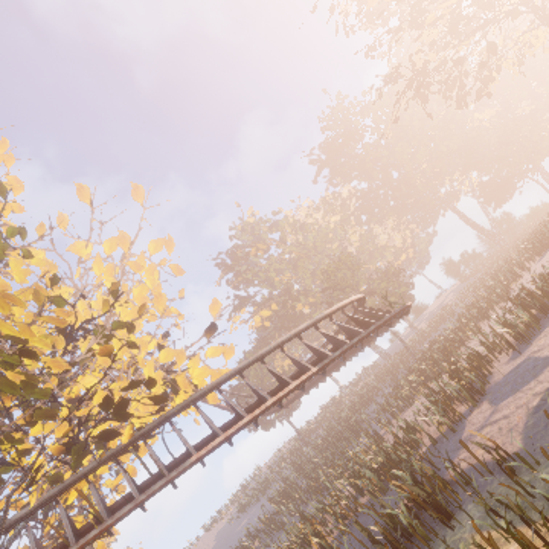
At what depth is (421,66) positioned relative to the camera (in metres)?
28.6

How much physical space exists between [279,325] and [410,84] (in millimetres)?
33838

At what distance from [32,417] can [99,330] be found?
256 cm

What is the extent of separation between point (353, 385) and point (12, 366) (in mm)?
61940

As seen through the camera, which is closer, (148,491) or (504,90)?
(148,491)

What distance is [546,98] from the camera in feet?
237

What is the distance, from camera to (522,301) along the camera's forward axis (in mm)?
18202

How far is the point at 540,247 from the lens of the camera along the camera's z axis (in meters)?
28.4

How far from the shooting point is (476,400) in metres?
14.5

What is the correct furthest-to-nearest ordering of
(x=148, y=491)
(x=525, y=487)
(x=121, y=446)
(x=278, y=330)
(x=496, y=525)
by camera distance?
(x=278, y=330), (x=121, y=446), (x=148, y=491), (x=525, y=487), (x=496, y=525)

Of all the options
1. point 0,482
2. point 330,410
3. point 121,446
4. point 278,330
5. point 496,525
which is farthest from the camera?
point 330,410

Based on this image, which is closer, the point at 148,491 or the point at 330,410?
the point at 148,491

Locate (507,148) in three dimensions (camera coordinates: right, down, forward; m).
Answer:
(29.75, -15.82, 59.47)

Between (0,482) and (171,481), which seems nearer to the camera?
(0,482)

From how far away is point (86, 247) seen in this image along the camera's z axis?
15.7 metres

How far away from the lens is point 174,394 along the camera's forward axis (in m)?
16.3

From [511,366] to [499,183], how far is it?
49.3 metres

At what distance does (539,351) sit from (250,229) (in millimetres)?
53498

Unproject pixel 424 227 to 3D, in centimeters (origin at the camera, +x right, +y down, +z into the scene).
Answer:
(2410, -711, 7503)

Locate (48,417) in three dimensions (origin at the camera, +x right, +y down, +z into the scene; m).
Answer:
(-5.08, 3.37, 12.01)

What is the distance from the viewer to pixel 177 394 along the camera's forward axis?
53.6 ft

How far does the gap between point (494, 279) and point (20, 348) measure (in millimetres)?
31977

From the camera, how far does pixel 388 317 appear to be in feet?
58.9
